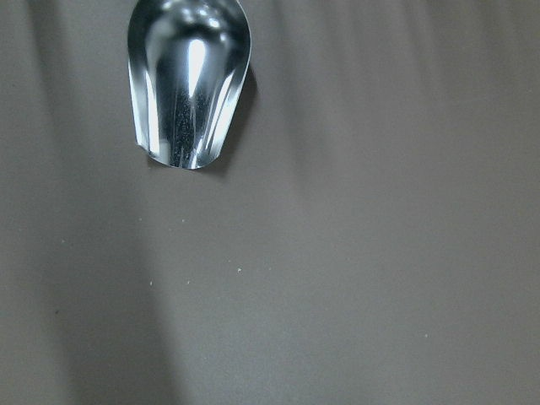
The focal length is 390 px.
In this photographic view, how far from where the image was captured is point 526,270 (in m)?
0.375

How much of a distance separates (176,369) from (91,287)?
0.103 metres

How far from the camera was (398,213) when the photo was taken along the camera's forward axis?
36.3 cm

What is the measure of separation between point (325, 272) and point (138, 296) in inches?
6.53

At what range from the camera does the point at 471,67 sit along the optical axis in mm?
371

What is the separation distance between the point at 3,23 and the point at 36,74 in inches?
2.02

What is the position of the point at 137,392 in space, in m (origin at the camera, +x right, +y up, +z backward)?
(-0.116, -0.166, -0.337)

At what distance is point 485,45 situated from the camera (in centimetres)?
37.2

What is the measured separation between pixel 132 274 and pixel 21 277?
91mm

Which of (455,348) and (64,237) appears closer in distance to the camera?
(64,237)

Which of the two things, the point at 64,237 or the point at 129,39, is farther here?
the point at 64,237

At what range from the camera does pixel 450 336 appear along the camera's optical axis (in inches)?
14.45

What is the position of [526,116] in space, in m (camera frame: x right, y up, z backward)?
(0.246, 0.082, -0.376)

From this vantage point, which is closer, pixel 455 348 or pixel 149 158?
pixel 149 158

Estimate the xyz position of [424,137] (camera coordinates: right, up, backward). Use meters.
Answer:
(0.144, 0.060, -0.366)

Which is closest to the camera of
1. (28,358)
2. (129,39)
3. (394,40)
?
(129,39)

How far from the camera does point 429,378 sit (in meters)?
0.364

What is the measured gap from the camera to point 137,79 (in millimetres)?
312

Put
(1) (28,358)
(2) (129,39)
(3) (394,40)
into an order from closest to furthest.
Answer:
(2) (129,39) → (1) (28,358) → (3) (394,40)

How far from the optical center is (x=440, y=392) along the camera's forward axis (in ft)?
1.198

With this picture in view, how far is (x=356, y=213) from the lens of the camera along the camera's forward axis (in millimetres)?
359

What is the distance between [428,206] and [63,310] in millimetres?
337

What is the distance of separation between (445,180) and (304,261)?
6.08 inches
